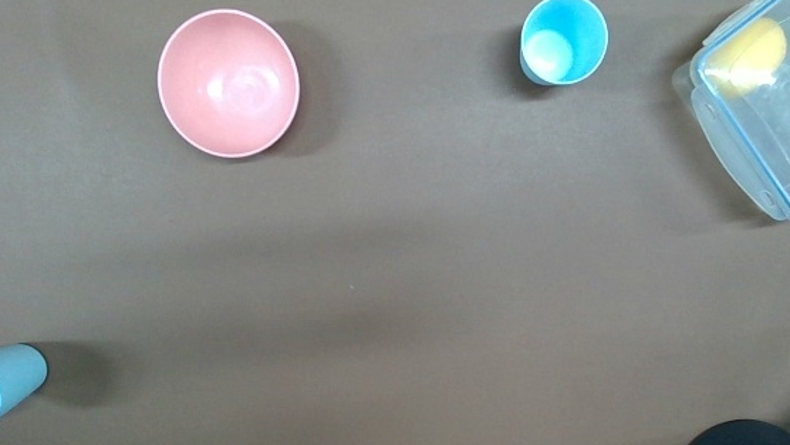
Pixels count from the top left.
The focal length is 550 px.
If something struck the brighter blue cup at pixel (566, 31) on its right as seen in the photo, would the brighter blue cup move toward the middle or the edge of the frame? The middle.
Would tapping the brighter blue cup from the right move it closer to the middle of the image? Yes.
